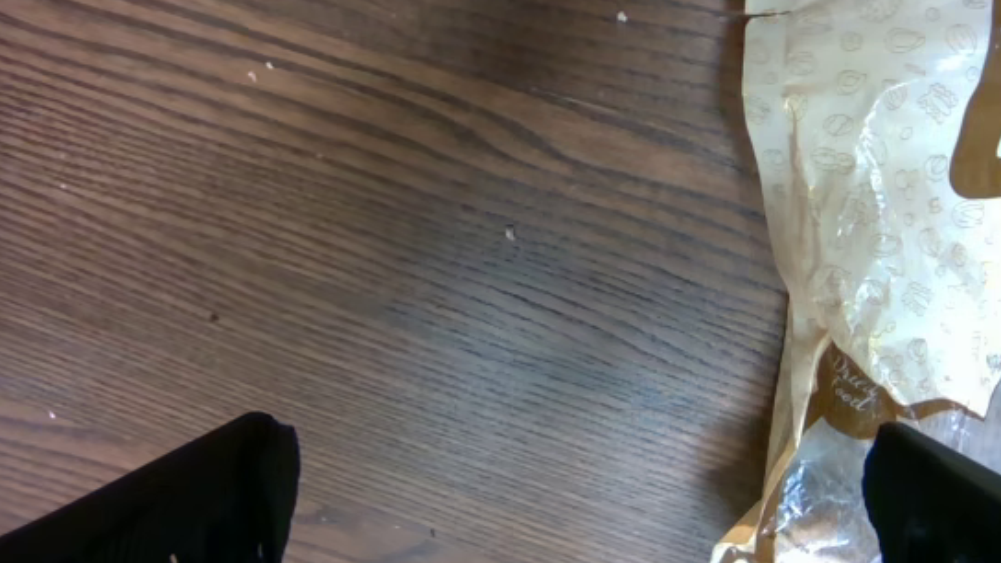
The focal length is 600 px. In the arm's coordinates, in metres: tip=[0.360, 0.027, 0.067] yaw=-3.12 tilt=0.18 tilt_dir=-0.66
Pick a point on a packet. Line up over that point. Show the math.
Packet: pixel (954, 34)
Going straight down, the gripper lands at: (607, 270)
Error right in the picture ≈ 0.065 m
Error up in the picture ≈ 0.064 m
Picture right, in the arm's axes = (cos(yaw), sin(yaw)) = (cos(-3.12), sin(-3.12)) = (-1.000, -0.022)
Picture up, in the arm's axes = (-sin(yaw), cos(yaw)) = (0.022, -1.000)
Move = error right × picture right + error up × picture up = 0.065 × (-1.000, -0.022) + 0.064 × (0.022, -1.000) = (-0.064, -0.065) m
New position = tip + move = (0.360, 0.027) + (-0.064, -0.065) = (0.296, -0.038) m
Distance to move = √((-0.064)² + (-0.065)²) = 0.091 m
Lined up already (within 0.02 m)? 0.091 ≥ 0.02, so no
